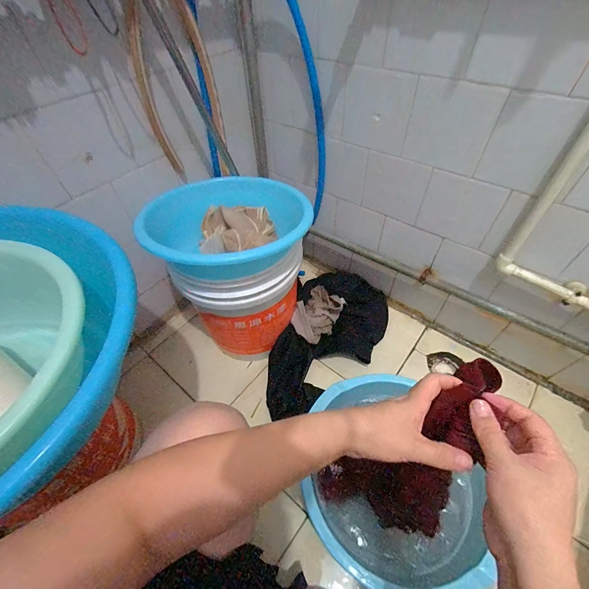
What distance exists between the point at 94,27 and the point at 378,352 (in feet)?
2.892

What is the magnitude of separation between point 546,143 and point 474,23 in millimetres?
216

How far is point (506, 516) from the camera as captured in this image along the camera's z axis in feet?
0.705

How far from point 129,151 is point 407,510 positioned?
3.032 ft

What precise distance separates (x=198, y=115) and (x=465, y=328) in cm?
89.9

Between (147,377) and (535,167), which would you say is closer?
(535,167)

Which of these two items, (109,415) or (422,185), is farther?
(422,185)

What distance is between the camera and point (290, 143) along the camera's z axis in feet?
2.582

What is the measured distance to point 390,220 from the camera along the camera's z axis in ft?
2.477

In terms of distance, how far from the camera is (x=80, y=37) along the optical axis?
1.496ft

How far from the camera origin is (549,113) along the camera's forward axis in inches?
17.79

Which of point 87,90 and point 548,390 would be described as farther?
point 548,390

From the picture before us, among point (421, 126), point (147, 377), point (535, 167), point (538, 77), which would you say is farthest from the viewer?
point (147, 377)

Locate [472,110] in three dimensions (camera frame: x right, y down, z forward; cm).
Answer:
(30.7, -31.9, 50.5)

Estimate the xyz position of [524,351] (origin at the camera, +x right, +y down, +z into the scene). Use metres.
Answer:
(0.605, 0.149, 0.769)

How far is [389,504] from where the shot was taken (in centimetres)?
56.0

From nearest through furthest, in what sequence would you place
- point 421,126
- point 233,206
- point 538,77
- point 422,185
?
point 538,77, point 421,126, point 422,185, point 233,206

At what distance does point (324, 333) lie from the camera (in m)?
0.788

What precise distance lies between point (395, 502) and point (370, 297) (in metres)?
0.501

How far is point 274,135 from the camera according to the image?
787 mm

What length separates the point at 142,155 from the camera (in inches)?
26.36

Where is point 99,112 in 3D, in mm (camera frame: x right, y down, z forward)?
(-372, -346, 557)

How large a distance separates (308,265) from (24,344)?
2.557 ft
